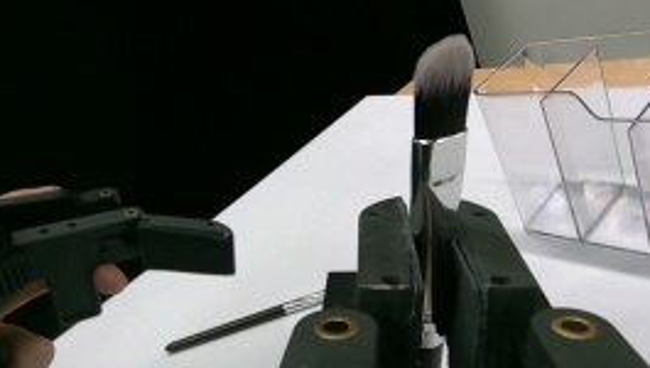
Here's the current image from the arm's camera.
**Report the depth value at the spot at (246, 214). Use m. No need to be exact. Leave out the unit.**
0.54

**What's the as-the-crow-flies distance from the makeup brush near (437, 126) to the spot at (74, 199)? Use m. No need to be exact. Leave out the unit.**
0.20

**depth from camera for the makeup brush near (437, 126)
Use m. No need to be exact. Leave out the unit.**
0.09

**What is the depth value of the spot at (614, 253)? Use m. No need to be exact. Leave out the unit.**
0.28

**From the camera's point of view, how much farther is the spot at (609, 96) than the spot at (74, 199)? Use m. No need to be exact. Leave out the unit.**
0.05

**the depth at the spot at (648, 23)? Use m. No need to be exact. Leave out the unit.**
1.32

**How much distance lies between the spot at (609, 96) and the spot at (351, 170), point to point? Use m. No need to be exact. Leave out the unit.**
0.27

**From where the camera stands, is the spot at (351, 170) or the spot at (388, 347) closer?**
spot at (388, 347)

